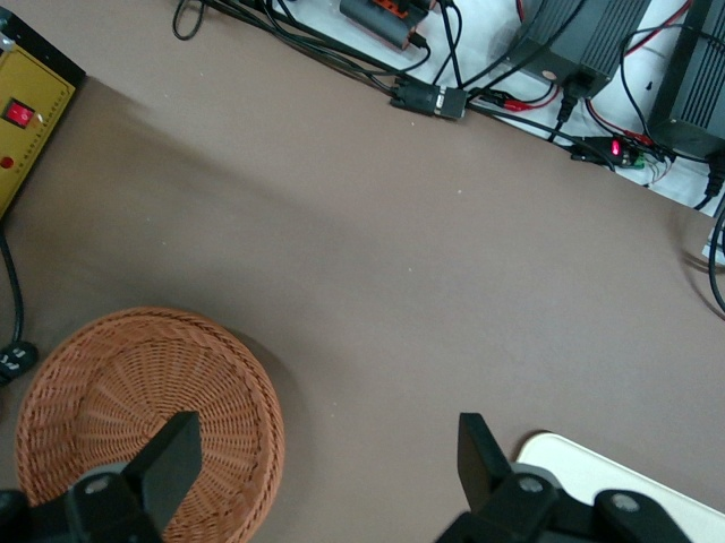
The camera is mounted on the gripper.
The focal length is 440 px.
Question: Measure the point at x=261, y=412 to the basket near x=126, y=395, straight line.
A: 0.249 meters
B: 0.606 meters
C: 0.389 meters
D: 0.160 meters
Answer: D

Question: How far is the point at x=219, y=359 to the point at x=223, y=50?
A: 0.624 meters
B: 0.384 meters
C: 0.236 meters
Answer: B

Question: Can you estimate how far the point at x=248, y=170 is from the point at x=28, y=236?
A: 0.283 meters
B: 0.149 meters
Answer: A

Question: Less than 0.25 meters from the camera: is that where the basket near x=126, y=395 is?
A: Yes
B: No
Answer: B

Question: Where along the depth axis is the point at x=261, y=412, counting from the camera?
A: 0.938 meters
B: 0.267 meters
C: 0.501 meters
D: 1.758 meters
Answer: C

